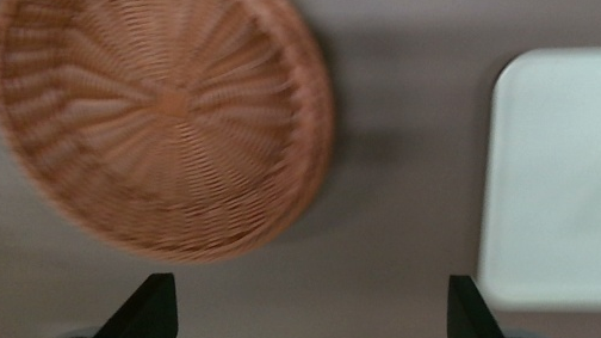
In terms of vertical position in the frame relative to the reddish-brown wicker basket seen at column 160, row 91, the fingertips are further down.
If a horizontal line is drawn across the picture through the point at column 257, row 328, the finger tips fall above it.
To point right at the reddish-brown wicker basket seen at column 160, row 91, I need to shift 6.3 in left and 1.8 in up.
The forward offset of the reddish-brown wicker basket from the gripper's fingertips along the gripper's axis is 10.5 in.
